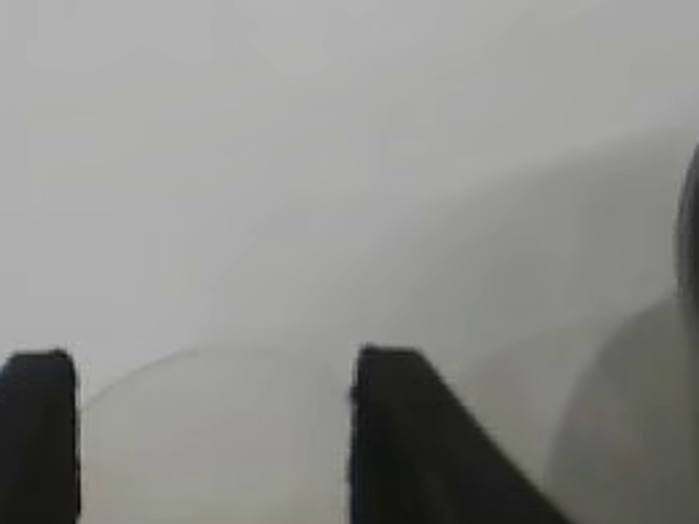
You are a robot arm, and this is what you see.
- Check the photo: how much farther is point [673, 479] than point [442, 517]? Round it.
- 0.24m
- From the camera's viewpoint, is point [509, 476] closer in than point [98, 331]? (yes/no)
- yes
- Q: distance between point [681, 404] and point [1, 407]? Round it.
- 0.27m
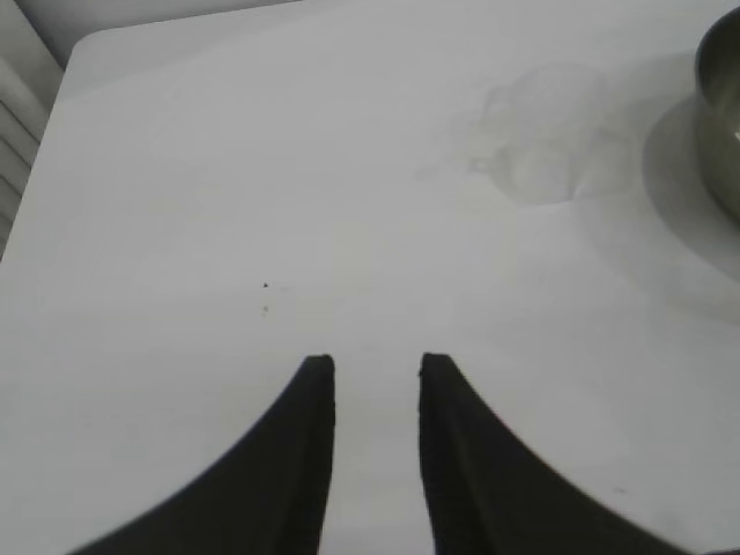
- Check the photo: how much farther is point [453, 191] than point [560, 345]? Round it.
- 0.08m
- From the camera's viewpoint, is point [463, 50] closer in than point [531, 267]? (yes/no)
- no
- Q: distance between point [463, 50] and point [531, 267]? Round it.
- 0.25m
